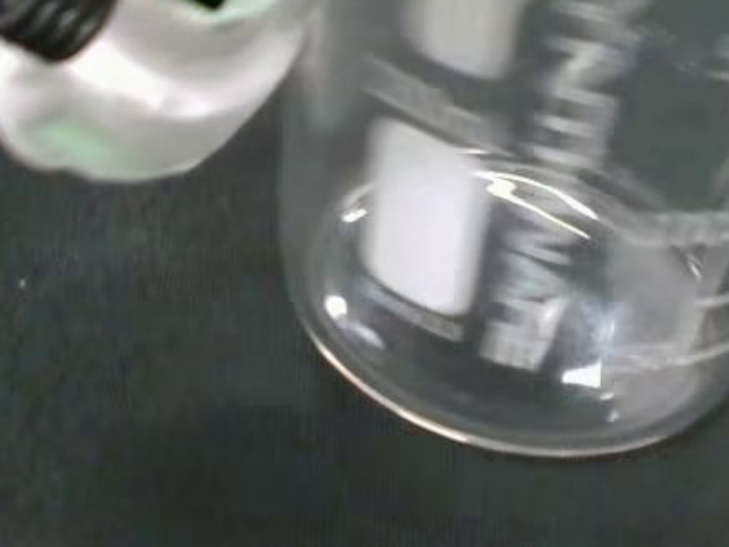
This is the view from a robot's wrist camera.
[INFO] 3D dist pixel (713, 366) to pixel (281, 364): 6 centimetres
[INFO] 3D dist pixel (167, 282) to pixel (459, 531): 5 centimetres
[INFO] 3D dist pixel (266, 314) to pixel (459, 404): 3 centimetres
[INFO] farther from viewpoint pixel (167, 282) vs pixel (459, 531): Pixel (167, 282)
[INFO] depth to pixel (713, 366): 14 centimetres
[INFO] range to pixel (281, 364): 13 centimetres
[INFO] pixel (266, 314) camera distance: 14 centimetres
